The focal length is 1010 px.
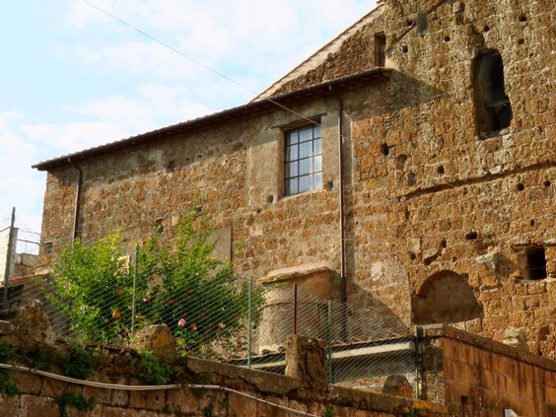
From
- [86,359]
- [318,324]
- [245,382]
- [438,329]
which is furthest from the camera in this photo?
[318,324]

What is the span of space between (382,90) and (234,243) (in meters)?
4.07

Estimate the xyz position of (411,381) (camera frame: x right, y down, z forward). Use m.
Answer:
(1.52, 1.95, 11.46)

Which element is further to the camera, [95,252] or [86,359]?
[95,252]

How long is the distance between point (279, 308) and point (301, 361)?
23.9 ft

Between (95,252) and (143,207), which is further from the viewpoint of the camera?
(143,207)

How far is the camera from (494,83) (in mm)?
17525

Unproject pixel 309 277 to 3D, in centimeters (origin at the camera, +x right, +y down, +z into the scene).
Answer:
(56, 121, 1789)

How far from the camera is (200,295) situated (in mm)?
15502

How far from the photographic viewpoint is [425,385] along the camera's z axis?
449 inches

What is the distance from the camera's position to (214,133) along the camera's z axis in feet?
66.8

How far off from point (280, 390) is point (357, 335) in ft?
25.6

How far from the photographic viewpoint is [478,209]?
1661 cm

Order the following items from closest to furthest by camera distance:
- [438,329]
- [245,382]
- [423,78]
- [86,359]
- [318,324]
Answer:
[86,359] < [245,382] < [438,329] < [318,324] < [423,78]

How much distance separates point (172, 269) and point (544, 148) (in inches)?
250

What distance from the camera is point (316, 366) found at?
974 centimetres

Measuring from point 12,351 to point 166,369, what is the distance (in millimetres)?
1434

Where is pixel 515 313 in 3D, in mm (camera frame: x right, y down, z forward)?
(3737, 1670, 15732)

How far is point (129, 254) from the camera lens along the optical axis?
65.9 ft

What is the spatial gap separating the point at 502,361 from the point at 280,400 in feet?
14.0

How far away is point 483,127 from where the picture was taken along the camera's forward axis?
17.2 m

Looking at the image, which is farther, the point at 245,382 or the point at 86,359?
the point at 245,382

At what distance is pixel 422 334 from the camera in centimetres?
1146
